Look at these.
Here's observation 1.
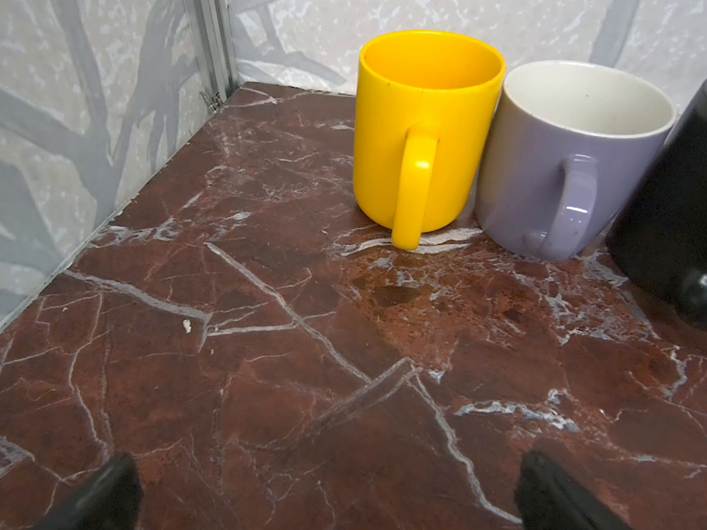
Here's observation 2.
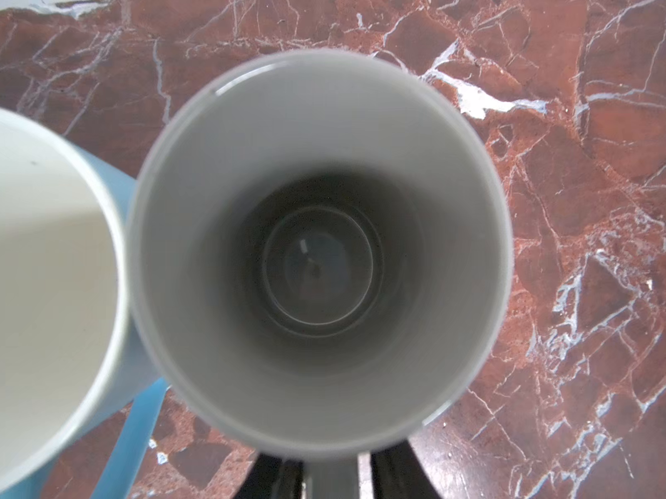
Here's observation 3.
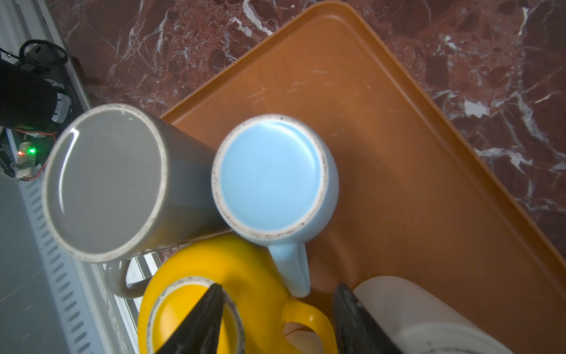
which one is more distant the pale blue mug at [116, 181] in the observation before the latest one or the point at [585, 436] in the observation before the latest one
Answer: point at [585, 436] in the observation before the latest one
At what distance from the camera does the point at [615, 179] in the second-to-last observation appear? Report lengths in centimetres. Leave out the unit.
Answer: 19.0
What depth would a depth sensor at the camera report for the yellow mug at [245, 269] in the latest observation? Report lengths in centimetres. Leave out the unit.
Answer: 10.7
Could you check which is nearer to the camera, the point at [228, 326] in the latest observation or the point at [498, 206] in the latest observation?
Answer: point at [228, 326] in the latest observation
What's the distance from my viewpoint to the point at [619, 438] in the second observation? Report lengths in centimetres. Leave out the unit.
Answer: 17.5
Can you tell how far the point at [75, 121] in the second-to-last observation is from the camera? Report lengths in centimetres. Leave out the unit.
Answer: 16.8
